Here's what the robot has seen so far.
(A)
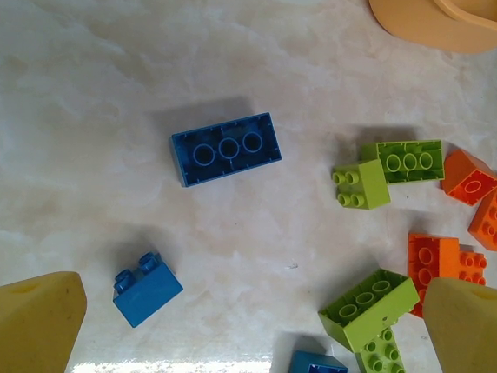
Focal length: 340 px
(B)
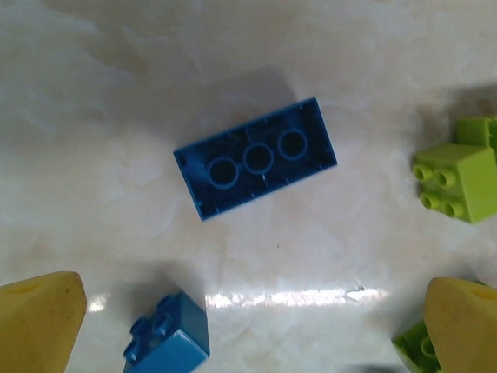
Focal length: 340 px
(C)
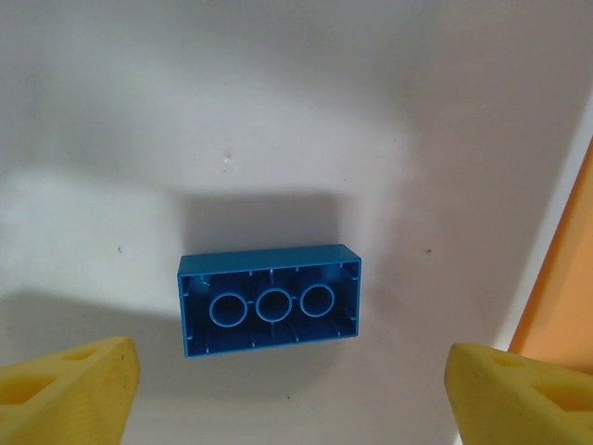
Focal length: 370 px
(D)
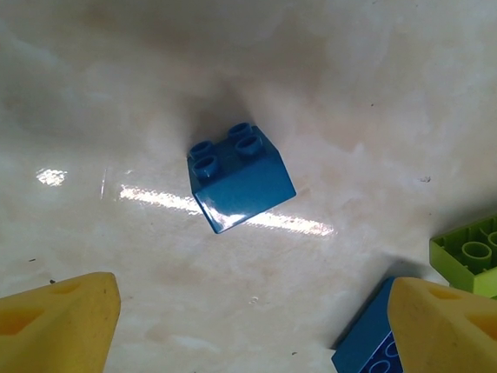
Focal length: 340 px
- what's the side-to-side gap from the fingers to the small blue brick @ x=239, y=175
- left: 0.5 centimeters
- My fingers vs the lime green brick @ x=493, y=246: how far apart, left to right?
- right: 12.5 centimeters
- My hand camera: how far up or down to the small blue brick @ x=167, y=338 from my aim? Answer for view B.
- down: 5.0 centimeters
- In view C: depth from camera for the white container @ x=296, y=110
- 13.5 centimeters
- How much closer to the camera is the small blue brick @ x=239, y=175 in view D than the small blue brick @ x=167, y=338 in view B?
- 2.6 centimeters
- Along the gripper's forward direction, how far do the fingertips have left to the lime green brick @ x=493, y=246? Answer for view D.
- 7.3 centimeters
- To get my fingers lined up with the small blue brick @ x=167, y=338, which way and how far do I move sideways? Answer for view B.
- left: 3.5 centimeters
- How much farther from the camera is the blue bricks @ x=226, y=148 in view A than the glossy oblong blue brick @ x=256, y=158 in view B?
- 6.5 centimeters
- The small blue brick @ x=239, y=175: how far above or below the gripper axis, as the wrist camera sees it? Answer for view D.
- up: 2.1 centimeters
